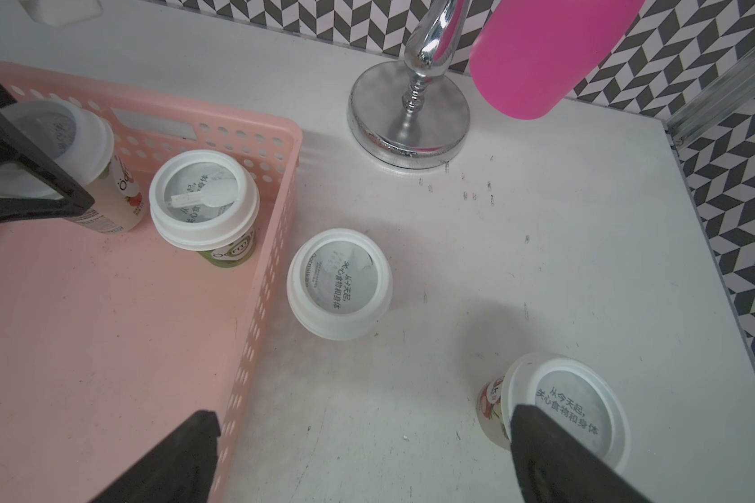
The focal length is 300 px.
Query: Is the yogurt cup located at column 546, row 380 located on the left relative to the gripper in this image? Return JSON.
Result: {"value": false}
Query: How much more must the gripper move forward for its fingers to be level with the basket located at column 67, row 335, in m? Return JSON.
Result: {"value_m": 0.115}
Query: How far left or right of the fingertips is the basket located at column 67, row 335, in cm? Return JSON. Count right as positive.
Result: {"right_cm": -21.8}
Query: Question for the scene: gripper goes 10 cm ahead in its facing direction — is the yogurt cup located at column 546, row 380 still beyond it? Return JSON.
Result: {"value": false}
